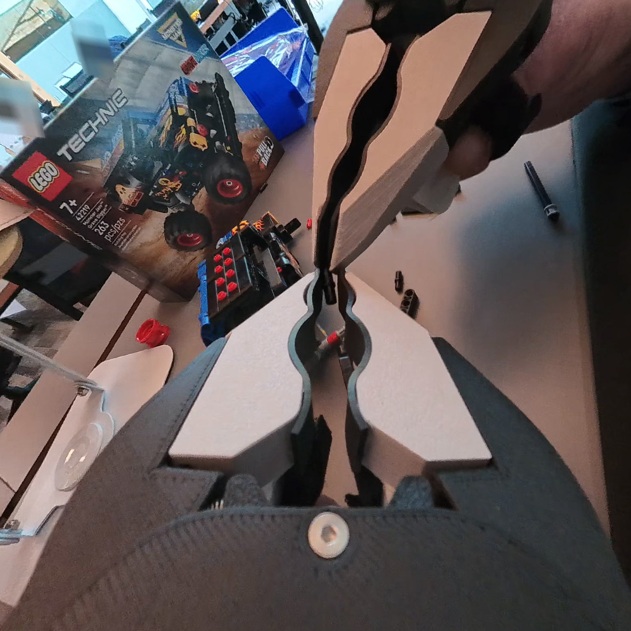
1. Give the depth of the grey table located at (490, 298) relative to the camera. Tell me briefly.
The camera is 0.197 meters from the grey table located at (490, 298).
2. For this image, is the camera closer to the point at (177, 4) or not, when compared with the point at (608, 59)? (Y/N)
N.
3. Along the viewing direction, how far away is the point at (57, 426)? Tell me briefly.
Its depth is about 0.416 meters.
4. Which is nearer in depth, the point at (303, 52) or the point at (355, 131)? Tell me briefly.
The point at (355, 131) is the nearer one.
